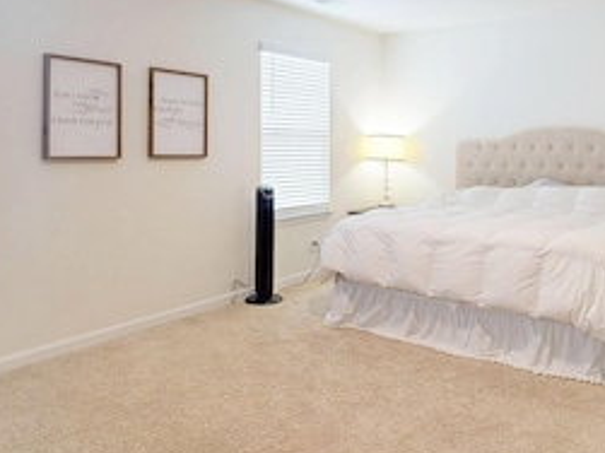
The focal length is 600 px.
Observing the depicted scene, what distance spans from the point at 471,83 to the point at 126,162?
311 cm

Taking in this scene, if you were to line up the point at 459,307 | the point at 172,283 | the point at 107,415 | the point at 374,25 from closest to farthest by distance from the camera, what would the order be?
1. the point at 107,415
2. the point at 459,307
3. the point at 172,283
4. the point at 374,25

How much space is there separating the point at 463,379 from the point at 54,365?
2163 millimetres

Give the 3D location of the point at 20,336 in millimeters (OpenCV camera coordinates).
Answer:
(-1440, 541, 3588)

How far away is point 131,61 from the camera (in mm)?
3873

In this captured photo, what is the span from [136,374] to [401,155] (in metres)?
3.18

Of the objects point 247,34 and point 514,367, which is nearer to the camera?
point 514,367

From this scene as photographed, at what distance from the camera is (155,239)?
4152 mm

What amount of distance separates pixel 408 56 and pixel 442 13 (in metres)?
0.91

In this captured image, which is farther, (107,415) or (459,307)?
(459,307)

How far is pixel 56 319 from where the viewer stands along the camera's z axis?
3.73 metres

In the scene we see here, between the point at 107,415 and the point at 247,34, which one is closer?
the point at 107,415

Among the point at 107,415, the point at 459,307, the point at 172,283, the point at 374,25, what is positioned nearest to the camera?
the point at 107,415

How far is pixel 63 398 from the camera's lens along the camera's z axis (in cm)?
313

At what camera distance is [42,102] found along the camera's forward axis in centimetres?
350

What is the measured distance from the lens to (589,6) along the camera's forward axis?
4.39 m

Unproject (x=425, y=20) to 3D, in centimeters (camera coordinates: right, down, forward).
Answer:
(113, -186, 512)

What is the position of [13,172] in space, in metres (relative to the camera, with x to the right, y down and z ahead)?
(-1.47, -0.32, 3.44)

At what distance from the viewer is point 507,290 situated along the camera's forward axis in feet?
10.3

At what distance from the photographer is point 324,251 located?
4.01 m

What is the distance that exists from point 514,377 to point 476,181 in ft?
8.36

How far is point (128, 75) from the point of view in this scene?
3.87 m

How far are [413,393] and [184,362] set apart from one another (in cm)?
127
